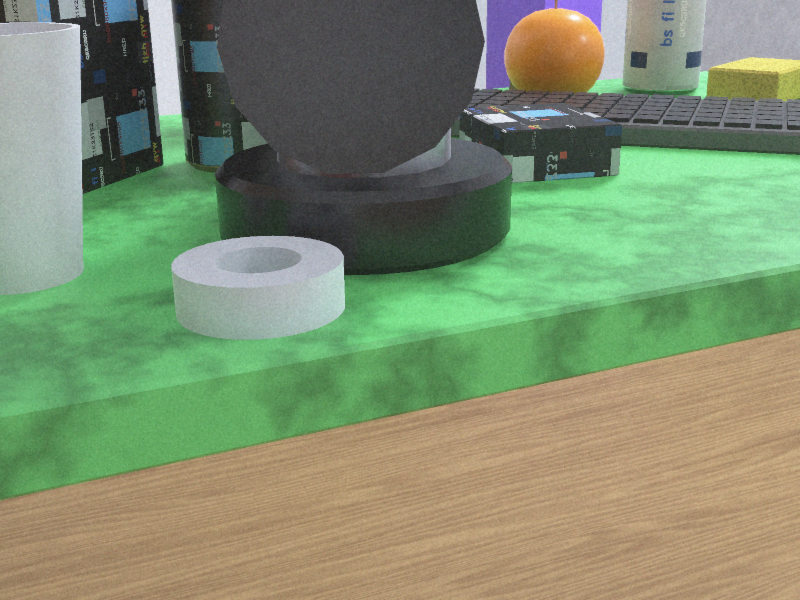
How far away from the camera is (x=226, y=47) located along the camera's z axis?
0.381m

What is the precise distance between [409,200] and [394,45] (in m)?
0.060

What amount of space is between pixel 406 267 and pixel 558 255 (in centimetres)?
7.0

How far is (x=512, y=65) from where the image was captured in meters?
0.798

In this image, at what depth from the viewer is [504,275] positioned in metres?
0.400

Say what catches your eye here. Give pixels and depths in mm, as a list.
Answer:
- sponge (755, 79): 743 mm

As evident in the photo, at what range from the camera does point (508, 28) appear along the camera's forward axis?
3170mm

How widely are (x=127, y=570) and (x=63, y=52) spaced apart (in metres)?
1.429

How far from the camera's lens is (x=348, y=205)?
38.9 centimetres

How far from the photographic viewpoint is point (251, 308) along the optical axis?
1.099 ft

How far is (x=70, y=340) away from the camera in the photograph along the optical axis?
34.1cm

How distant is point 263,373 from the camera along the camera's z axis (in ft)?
1.051

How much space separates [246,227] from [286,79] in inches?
2.59

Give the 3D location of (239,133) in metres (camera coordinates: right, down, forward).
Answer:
(-0.094, -0.097, 0.576)

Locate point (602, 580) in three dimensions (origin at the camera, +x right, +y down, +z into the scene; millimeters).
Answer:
(330, 457, 1602)

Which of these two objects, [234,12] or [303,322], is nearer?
[303,322]

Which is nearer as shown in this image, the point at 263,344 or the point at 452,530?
the point at 263,344

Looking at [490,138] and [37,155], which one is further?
[490,138]
